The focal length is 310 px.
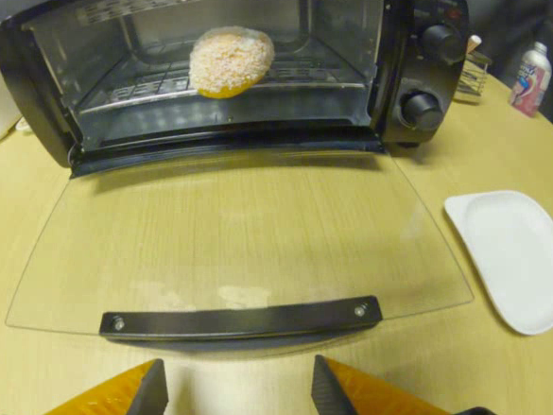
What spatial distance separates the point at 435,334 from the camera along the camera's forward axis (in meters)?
0.159

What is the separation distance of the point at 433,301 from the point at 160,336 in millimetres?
170

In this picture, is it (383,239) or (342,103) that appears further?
(342,103)

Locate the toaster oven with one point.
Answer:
(233, 56)

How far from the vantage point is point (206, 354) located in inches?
5.99

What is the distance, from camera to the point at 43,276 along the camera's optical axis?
18.4cm

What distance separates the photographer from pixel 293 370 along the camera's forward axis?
0.146 metres

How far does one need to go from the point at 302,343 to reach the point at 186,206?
0.152m

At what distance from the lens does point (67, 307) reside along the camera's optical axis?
0.167 m

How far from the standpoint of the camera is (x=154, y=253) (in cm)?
20.5

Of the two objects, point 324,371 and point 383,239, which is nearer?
point 324,371

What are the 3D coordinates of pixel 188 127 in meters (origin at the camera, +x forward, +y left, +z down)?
(0.243, 0.070, -0.078)

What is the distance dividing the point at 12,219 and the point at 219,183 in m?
0.215

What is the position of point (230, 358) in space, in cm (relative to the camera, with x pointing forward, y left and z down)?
(15.1, 2.4, 9.6)

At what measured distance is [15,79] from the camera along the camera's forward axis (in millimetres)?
145

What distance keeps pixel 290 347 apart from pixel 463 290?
0.426 feet

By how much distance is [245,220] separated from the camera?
23.0 centimetres

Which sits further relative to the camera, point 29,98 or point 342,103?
point 342,103

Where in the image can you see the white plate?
(514,258)
